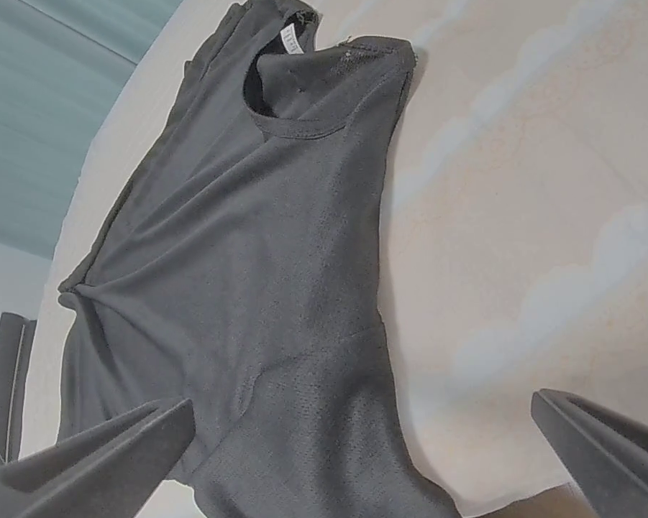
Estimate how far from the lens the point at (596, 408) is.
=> about 7.1 cm
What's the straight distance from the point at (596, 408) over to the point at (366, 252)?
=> about 10.3 cm
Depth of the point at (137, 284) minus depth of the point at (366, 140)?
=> about 18.4 cm
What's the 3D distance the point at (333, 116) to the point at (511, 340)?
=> about 15.4 cm
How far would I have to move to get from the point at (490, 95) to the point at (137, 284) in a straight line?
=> about 35.3 cm
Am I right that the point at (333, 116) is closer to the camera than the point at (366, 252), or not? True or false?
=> false
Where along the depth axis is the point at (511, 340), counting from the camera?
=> about 10.6 cm
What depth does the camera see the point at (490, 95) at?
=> about 13.2 cm
